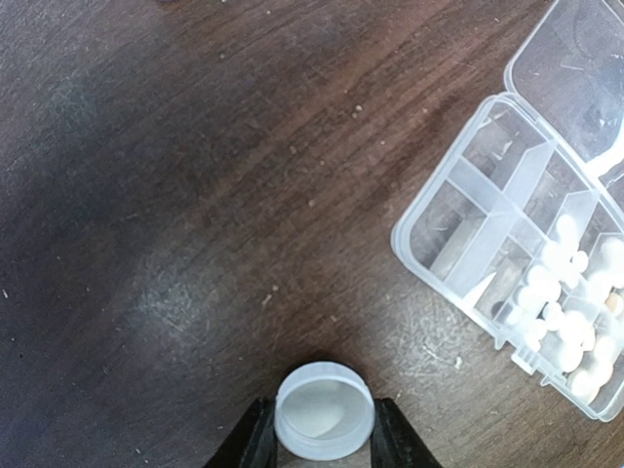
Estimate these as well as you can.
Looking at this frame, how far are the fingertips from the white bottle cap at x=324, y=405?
Looks like 5mm.

